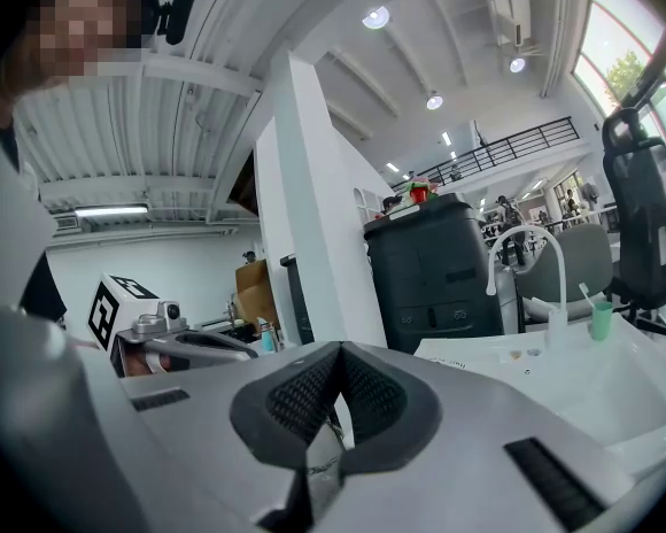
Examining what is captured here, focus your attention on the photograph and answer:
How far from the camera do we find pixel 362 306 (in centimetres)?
69.5

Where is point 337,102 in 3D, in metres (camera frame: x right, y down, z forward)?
(0.048, -4.700, 3.788)

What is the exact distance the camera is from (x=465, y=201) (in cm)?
53.9

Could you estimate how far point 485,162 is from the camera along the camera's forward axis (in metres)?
3.68

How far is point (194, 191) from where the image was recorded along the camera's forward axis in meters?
2.12

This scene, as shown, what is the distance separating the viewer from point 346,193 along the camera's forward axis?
2.524ft

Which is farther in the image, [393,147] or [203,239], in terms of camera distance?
[393,147]

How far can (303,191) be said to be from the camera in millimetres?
673

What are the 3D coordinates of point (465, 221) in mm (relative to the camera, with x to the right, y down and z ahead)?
(530, -177, 569)

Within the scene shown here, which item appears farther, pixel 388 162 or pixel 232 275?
pixel 388 162

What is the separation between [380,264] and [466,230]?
1.349ft

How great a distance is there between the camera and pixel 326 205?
661mm

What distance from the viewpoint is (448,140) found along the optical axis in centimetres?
420.3

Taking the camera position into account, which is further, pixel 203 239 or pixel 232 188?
pixel 203 239

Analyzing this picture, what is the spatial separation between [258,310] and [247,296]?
16.8cm

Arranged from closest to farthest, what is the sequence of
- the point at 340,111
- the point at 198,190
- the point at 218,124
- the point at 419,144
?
the point at 218,124 → the point at 198,190 → the point at 340,111 → the point at 419,144

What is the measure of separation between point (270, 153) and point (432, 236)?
5.924 ft

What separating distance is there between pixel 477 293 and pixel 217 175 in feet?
9.75

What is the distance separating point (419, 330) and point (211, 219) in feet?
13.00

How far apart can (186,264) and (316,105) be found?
13.320 ft

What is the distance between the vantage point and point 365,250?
2.573ft

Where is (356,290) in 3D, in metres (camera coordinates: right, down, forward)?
(0.094, 0.095, 0.690)

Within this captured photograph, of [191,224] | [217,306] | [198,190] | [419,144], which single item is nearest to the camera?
[198,190]
